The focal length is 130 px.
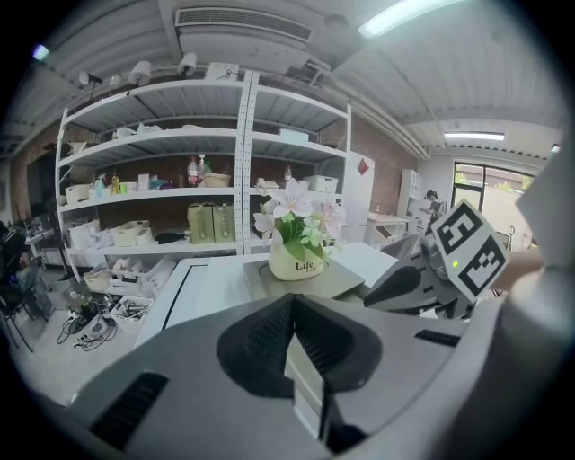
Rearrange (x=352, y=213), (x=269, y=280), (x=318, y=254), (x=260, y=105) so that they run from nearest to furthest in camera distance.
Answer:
(x=318, y=254) → (x=269, y=280) → (x=260, y=105) → (x=352, y=213)

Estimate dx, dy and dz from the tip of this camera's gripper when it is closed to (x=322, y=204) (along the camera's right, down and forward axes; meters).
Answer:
(0.045, -0.096, 0.110)

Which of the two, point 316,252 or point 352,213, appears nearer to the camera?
point 316,252

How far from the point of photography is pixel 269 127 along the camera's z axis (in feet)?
4.63

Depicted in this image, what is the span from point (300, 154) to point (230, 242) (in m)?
1.14

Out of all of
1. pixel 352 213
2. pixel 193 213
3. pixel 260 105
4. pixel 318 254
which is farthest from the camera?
pixel 352 213

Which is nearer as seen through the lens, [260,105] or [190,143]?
[190,143]

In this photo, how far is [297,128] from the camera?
149.9cm

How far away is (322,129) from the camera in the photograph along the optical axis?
1.49m

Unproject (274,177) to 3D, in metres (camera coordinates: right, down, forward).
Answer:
(-0.197, -0.661, 1.637)

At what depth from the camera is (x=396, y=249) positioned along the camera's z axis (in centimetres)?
86.6

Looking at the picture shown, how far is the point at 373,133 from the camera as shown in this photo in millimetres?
2057

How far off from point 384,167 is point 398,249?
94.81 inches

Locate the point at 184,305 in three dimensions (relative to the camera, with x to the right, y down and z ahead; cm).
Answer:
(-22.5, 16.1, 22.5)

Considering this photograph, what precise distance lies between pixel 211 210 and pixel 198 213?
0.339 feet

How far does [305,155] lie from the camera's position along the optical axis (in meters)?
1.39

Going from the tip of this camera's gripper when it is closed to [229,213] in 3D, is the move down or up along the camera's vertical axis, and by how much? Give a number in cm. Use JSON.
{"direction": "up", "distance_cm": 17.9}

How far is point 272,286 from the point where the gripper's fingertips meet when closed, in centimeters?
16.1

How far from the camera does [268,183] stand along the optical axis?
1.09 meters

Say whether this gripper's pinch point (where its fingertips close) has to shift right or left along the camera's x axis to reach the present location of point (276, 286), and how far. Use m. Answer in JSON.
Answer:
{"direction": "left", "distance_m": 0.035}

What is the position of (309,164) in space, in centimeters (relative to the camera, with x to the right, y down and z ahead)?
(26.4, -88.7, 173.4)

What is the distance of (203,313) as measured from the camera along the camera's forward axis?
21.9 cm

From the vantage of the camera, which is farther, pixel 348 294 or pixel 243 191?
pixel 243 191

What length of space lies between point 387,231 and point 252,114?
2334 millimetres

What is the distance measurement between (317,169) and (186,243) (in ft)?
5.59

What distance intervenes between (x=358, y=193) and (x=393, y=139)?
238.4cm

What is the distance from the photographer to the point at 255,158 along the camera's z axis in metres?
1.48
